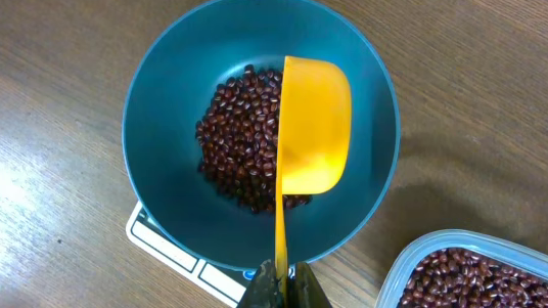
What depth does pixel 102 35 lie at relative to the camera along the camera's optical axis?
327 mm

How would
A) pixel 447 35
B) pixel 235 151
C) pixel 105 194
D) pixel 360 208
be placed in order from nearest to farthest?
pixel 360 208 → pixel 235 151 → pixel 447 35 → pixel 105 194

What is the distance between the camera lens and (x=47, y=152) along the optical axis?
0.331m

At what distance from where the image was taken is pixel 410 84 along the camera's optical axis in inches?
11.24

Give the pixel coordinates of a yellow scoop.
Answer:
[315,126]

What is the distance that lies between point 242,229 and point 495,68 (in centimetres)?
25.2

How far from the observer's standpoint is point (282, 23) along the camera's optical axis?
0.223 m

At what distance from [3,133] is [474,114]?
1.461 feet

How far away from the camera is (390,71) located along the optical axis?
0.288 metres

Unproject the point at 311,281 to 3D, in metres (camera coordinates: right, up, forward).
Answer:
(0.009, -0.030, 0.078)

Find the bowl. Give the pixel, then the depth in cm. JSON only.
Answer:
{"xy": [171, 86], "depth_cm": 23.5}

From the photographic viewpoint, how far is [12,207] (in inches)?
13.20

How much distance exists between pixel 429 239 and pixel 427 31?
7.20 inches

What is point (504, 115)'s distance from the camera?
0.274m

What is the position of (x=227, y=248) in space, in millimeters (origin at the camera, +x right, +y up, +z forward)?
(-30, -61, 215)

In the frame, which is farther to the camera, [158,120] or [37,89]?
[37,89]

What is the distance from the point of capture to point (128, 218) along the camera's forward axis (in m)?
0.318

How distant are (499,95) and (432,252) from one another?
0.497 feet

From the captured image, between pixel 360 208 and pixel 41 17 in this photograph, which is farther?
pixel 41 17
